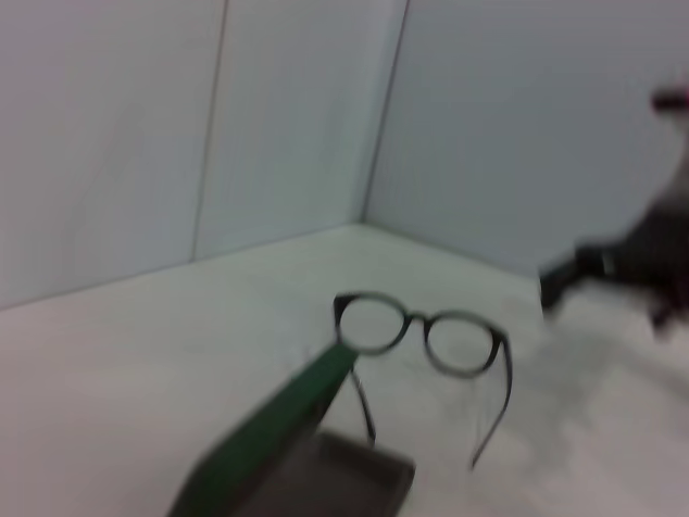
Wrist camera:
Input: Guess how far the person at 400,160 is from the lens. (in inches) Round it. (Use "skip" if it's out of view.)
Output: skip
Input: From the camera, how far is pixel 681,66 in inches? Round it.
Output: Approximately 31 in.
